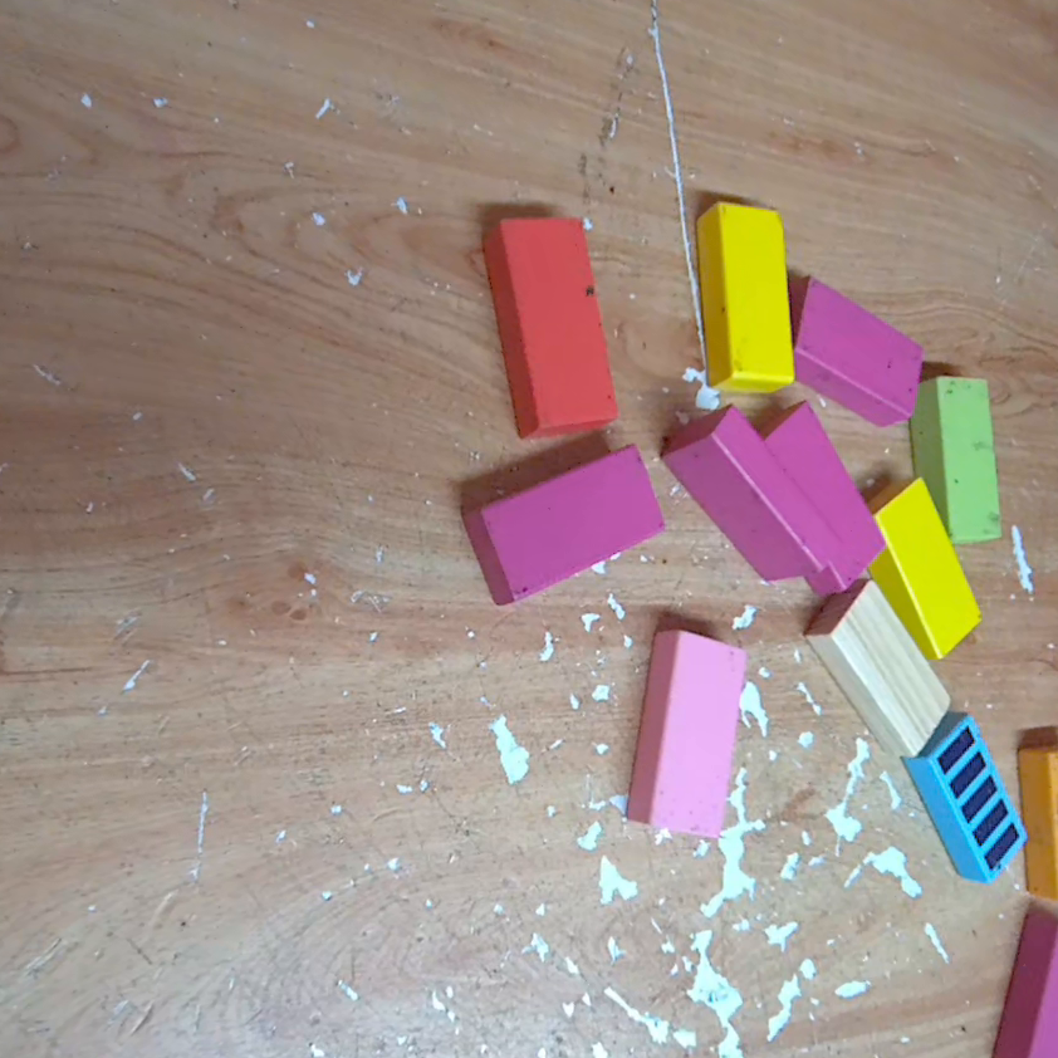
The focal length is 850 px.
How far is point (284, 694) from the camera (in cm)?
23.4
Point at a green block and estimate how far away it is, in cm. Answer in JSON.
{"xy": [950, 420], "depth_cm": 32.9}
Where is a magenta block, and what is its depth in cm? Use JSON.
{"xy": [539, 535], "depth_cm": 25.2}
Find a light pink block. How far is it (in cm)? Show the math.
Pixel: (699, 666)
Edge pixels: (673, 830), (705, 637)
Apparent span = sqrt((705 - 673)^2 + (830 - 637)^2) = 196 px
Actual span: about 5.9 cm
Distance = focal length * actual span / apparent span = 850 * 5.9 / 196 = 25.6 cm
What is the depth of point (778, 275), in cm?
29.5
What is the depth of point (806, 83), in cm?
32.4
